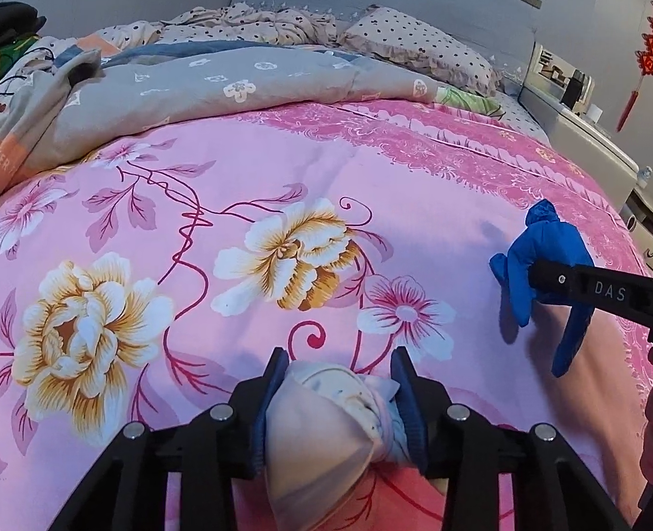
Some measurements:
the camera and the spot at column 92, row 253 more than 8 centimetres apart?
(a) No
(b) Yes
(b) Yes

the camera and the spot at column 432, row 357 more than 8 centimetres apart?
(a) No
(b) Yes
(b) Yes

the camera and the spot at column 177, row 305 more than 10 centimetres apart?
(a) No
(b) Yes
(b) Yes

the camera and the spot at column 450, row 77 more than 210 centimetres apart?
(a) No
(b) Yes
(a) No

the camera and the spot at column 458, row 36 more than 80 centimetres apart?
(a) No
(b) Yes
(b) Yes

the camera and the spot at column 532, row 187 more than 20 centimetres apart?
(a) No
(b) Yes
(b) Yes

